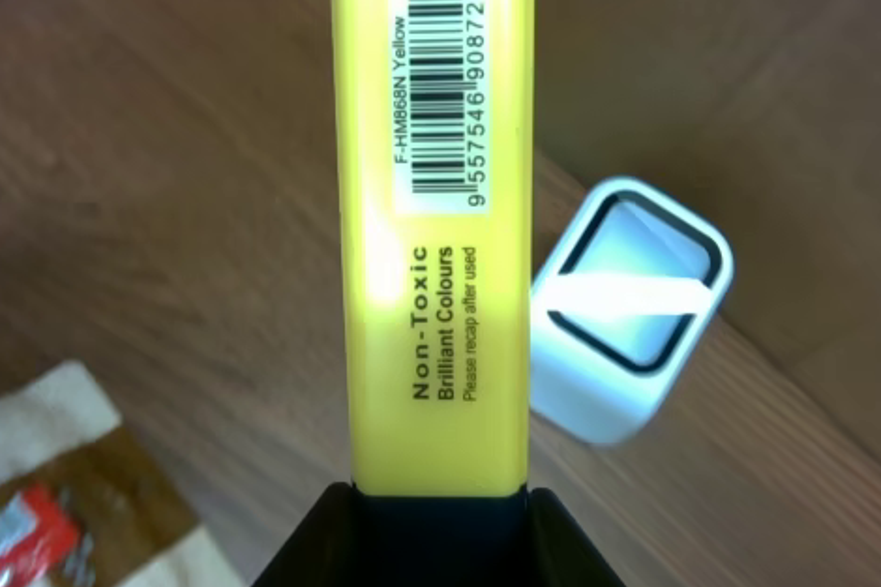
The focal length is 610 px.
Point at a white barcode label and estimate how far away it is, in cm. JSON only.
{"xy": [441, 17], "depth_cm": 7.3}
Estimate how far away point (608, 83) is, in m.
0.37
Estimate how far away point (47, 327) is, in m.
0.33
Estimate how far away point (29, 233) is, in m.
0.35
